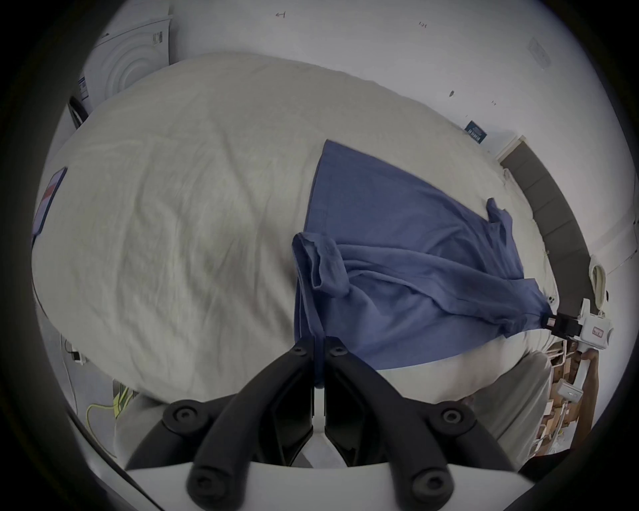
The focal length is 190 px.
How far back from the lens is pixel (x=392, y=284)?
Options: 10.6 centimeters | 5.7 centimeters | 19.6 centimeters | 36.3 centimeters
19.6 centimeters

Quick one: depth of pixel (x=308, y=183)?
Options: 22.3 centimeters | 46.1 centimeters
22.3 centimeters

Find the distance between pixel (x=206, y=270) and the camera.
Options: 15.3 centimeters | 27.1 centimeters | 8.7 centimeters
15.3 centimeters

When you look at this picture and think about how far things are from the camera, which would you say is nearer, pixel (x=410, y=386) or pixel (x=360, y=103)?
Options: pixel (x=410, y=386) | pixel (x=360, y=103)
pixel (x=410, y=386)

